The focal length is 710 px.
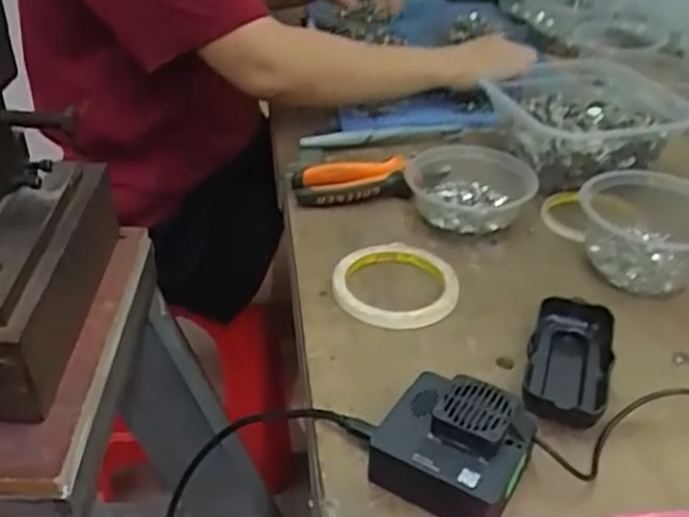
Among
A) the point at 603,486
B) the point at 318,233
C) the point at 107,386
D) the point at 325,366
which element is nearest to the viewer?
the point at 603,486

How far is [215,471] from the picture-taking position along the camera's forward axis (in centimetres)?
94.6

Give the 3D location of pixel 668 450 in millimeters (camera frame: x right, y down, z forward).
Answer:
(200, 118, 440)

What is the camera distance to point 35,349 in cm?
45.7

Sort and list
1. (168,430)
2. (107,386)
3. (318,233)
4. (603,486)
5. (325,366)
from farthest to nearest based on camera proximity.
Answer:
(168,430)
(318,233)
(107,386)
(325,366)
(603,486)

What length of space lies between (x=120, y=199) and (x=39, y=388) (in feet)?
1.602

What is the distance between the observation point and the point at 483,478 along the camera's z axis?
38.2cm

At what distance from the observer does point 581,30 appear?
0.973 m

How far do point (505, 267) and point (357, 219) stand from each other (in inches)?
5.31

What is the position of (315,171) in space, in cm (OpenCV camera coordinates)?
(-2.7, -8.1, 66.7)

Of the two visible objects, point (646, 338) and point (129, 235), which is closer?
point (646, 338)

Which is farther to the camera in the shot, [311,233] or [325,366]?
[311,233]

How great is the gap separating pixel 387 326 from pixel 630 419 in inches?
6.82

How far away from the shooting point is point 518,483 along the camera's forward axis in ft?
1.370

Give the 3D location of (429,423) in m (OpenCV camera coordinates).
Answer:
(0.049, 0.095, 0.410)

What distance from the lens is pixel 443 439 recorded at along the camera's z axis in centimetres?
40.3

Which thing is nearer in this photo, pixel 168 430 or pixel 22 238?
pixel 22 238

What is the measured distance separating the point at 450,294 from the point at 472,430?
0.552 feet

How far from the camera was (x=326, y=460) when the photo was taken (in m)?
0.426

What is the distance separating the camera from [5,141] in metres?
0.495

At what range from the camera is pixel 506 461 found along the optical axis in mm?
393

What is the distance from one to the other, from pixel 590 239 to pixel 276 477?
0.753 m

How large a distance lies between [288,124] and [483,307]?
0.356 meters
